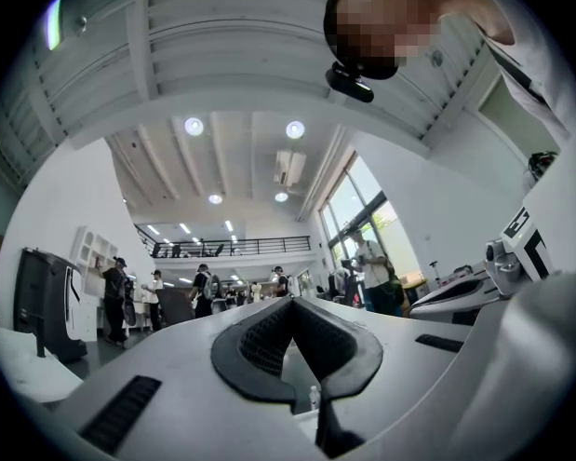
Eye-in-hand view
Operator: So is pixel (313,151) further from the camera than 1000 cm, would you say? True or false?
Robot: false
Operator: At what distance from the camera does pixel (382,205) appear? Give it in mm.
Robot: about 3217 mm
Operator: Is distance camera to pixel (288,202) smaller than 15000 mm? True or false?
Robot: true
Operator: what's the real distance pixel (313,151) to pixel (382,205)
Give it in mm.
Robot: about 3209 mm
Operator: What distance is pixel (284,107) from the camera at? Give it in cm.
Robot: about 104.0 cm
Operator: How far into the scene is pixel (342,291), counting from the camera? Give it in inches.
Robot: about 160.9 in
